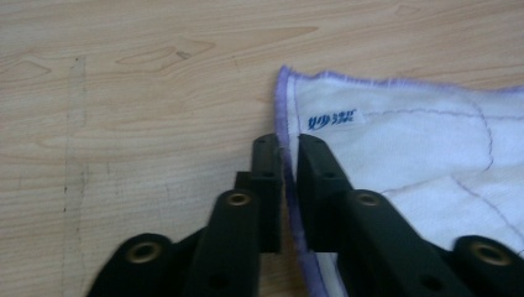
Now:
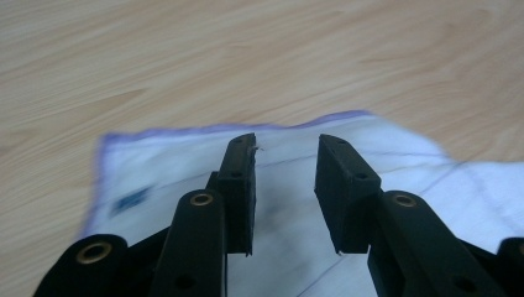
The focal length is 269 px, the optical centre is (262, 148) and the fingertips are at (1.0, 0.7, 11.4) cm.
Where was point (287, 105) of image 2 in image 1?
[467, 71]
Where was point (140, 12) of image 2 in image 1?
out of view
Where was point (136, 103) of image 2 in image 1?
[309, 40]
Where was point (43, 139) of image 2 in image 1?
[220, 53]
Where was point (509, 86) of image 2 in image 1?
out of view
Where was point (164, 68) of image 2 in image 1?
[334, 13]
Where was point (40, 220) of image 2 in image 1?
[223, 124]
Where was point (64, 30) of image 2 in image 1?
out of view
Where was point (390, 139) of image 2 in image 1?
out of view
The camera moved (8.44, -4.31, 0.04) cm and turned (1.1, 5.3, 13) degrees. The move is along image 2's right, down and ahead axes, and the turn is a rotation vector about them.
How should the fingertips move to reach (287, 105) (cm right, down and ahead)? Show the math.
Match in image 1: (467, 71)
Lens distortion: small
With the camera's turn undone = (467, 71) rotated by (-1.1, -5.3, -13) degrees = (409, 42)
Disparity in x = 409 − 287 = 122 px
Pixels from centre = 409 − 262 = 147 px
Depth = (focal length × move right − pixels from centre × move ahead) ÷ disparity = (269 × 8.44 − 147 × 0.04) ÷ 122 = (2270.36 − 5.88) ÷ 122 = 2264.48 ÷ 122 = 18.6 cm
Right of the camera = (x − centre x) × depth ÷ focal length = (287 − 262) × 18.6 ÷ 269 = 1.7 cm
Down from the camera = (y − centre y) × depth ÷ focal length = (105 − 148) × 18.6 ÷ 269 = -3.0 cm
From the fingertips = (right, down, depth) − fingertips = (1.7, -3.0, 18.6) − (1.0, 0.7, 11.4) = (0.7, -3.7, 7.2) cm
Between the fingers? no
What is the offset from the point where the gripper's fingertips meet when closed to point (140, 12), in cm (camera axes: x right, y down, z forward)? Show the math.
Match in image 1: out of view, so can't triangulate
Estimated depth ≈ 23.3 cm
Right of the camera ≈ -10.7 cm
Down from the camera ≈ -11.9 cm
From the fingertips = (right, down, depth) − fingertips = (-10.7, -11.9, 23.3) − (1.0, 0.7, 11.4) = (-11.7, -12.6, 11.9) cm
Between the fingers? no
